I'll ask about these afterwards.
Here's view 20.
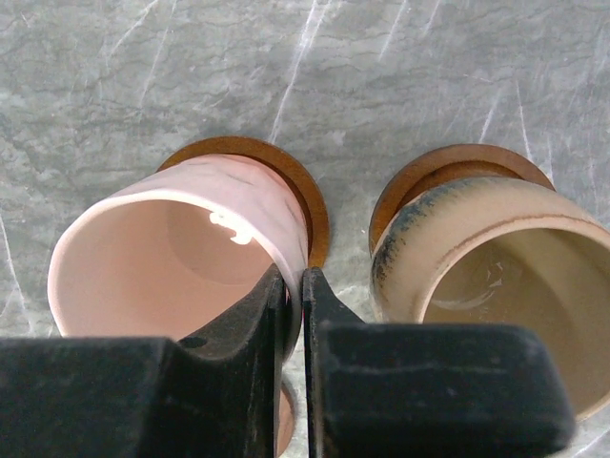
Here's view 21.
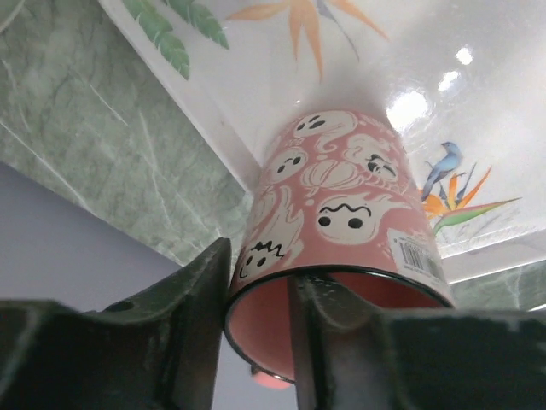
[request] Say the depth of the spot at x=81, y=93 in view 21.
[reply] 204 mm.
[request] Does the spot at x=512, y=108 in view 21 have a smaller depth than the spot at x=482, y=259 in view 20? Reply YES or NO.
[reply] YES.
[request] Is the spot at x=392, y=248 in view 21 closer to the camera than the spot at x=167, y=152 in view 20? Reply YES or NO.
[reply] YES.
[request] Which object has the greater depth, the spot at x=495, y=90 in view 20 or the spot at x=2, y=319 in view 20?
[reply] The spot at x=2, y=319 in view 20.
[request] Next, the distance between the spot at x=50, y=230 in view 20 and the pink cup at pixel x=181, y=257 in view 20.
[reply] 103 mm.
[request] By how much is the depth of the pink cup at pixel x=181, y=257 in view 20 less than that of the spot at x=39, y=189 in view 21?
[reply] 70 mm.
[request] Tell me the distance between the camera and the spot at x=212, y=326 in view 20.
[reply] 85 mm.
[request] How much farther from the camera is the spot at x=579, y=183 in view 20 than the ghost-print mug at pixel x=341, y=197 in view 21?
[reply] 85 mm.
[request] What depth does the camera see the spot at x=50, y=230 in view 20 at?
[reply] 230 mm.
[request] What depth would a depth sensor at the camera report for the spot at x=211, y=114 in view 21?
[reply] 196 mm.
